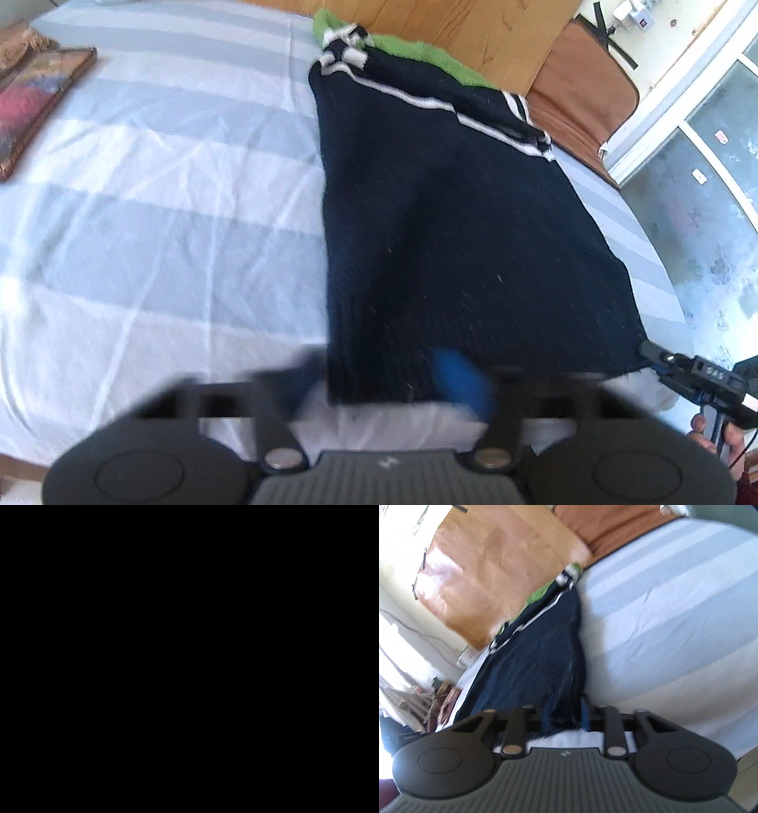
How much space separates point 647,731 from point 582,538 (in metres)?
0.607

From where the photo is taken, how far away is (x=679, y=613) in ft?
0.430

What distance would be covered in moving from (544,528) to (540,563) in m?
0.139

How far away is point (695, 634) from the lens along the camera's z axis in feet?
0.350

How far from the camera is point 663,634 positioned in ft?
0.436

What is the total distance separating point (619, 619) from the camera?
0.191m

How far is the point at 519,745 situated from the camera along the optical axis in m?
0.060

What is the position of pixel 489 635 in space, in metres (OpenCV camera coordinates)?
(-0.374, -0.124, 0.834)

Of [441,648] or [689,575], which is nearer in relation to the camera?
[689,575]

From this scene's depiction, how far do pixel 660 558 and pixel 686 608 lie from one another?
0.143 m

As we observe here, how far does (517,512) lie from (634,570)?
0.505 metres

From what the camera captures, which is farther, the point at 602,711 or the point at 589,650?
the point at 589,650

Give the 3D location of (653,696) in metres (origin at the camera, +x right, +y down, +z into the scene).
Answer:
(0.061, 0.025, 0.107)

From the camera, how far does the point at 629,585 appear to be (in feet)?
0.744

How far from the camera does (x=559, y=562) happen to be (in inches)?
22.17

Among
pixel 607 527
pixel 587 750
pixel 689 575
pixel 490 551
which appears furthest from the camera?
pixel 490 551

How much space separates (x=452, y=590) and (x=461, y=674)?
52.1 cm

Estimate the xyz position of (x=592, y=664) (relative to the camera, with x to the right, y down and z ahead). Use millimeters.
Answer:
(28, 4, 177)

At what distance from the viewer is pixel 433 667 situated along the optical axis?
83.2 cm

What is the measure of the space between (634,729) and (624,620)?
133 mm

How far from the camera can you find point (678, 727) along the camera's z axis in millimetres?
63

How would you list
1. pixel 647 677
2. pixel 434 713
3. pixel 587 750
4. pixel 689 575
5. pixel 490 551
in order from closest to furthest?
pixel 587 750, pixel 647 677, pixel 689 575, pixel 490 551, pixel 434 713

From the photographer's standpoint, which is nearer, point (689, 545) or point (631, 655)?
point (631, 655)
